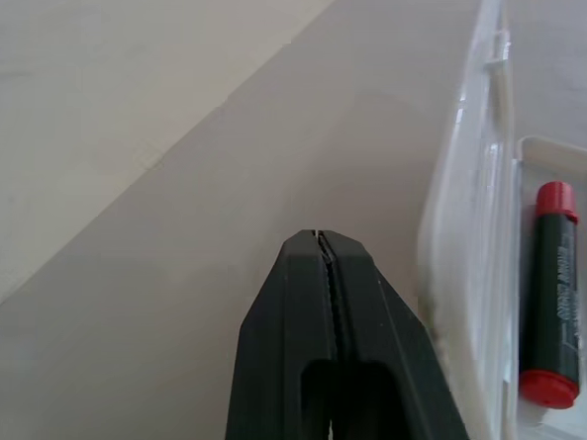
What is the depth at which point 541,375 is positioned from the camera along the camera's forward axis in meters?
0.134

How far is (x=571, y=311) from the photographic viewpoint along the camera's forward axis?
150 mm

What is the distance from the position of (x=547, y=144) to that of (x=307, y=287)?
21.0 centimetres

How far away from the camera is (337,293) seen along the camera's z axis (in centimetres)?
6.7

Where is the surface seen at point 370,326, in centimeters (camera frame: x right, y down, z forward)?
(1.2, 1.7, 6.1)

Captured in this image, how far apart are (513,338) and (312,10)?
1.045 ft

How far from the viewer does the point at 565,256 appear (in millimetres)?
167

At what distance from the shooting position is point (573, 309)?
15.1cm

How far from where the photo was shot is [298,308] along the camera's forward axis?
63 mm

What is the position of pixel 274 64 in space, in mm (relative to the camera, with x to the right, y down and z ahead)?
(-14, -115, 287)

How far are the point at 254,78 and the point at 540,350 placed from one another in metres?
0.229

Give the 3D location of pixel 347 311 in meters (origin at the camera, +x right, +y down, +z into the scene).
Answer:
(0.009, 0.015, 0.063)

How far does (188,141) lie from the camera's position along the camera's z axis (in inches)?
8.87

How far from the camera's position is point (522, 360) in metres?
0.142

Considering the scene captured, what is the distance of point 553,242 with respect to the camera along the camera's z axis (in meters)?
0.173

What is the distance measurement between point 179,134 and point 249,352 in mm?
194

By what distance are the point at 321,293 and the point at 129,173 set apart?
17.4cm
